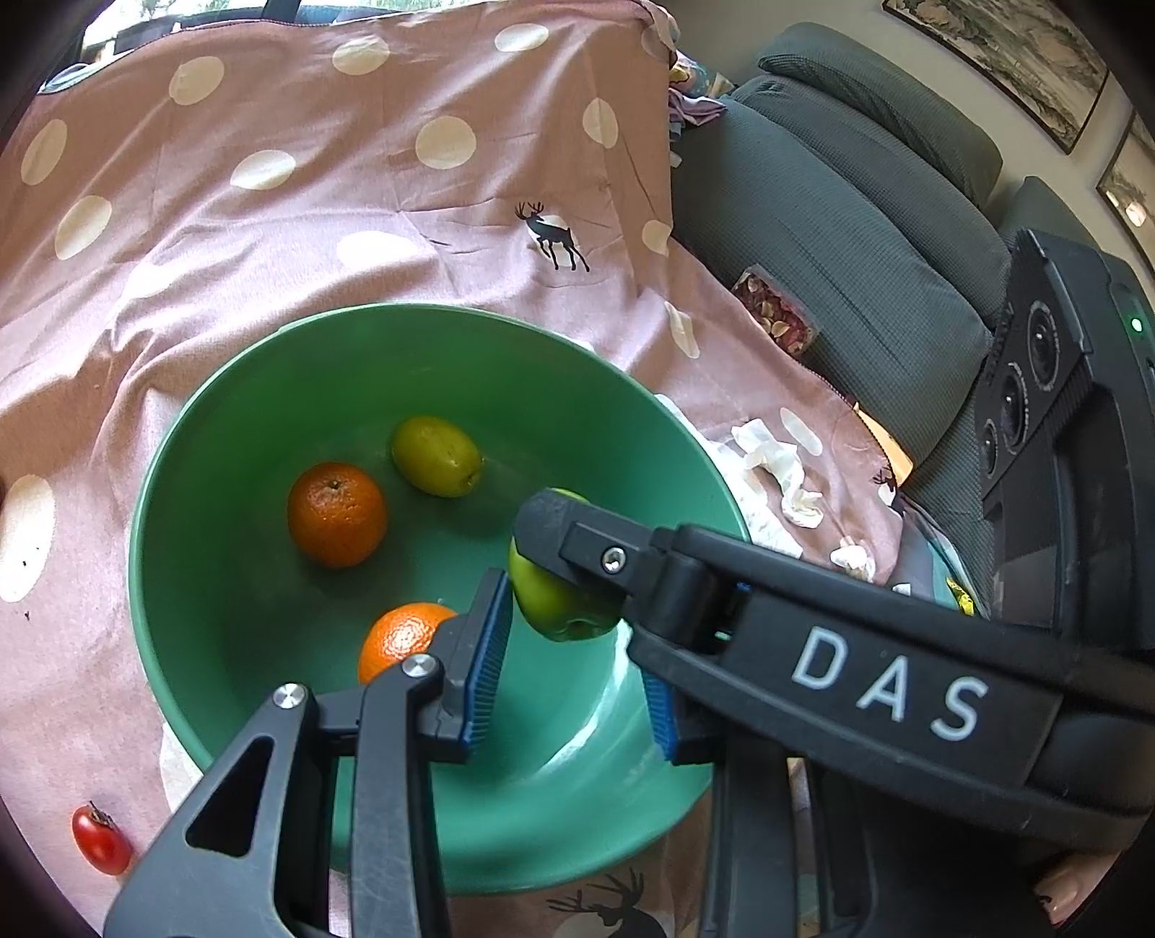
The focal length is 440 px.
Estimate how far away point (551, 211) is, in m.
0.425
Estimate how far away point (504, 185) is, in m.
0.394
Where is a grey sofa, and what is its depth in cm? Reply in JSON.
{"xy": [852, 239], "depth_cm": 49.9}
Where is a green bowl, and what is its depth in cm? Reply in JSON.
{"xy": [216, 448], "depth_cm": 11.0}
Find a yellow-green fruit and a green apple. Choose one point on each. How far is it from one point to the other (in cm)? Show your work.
Yellow-green fruit: at (437, 456), depth ≈ 18.6 cm
Green apple: at (559, 606), depth ≈ 10.9 cm
Difference across the image ≈ 7.0 cm
Depth difference = 18.6 - 10.9 = 7.7 cm
Distance = sqrt(difference across the image^2 + depth difference^2) = sqrt(7.0^2 + 7.7^2) = 10.4 cm
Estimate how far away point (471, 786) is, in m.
0.128
